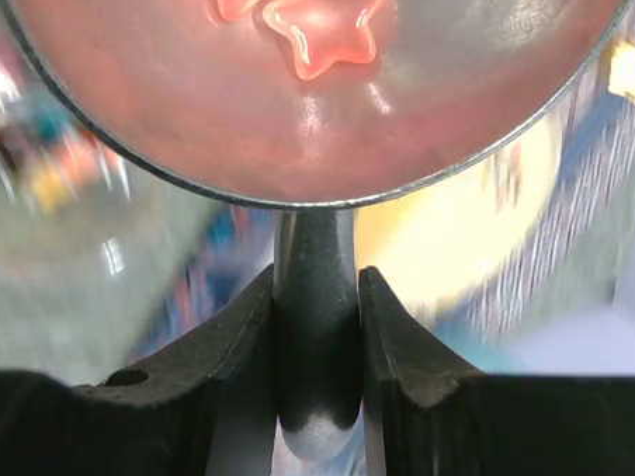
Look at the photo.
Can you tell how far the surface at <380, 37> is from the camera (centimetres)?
~11.1 cm
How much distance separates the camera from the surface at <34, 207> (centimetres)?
~30.5 cm
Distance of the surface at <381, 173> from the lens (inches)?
~4.2 in
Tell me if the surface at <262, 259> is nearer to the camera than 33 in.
yes
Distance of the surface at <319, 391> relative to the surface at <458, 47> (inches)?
~3.0 in
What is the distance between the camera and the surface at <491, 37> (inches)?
~4.2 in
